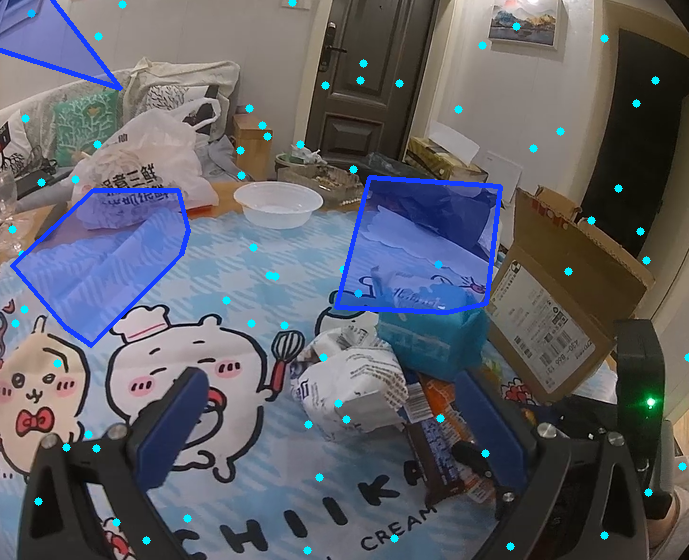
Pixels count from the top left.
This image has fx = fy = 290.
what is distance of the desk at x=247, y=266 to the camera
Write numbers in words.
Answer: Three hundred thirty-two millimetres
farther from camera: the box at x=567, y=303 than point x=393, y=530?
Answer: Yes
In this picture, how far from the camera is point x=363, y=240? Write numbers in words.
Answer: Four hundred forty-seven millimetres
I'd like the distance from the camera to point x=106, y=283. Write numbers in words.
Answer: Two hundred thirty-six millimetres
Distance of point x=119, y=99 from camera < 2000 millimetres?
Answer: Yes
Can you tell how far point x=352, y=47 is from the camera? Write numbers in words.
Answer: One thousand five hundred forty-six millimetres
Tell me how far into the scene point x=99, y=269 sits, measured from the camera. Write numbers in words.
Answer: Two hundred thirty-three millimetres
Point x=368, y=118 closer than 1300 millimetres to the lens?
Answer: No
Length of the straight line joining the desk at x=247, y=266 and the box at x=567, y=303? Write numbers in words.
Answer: Three hundred forty-six millimetres
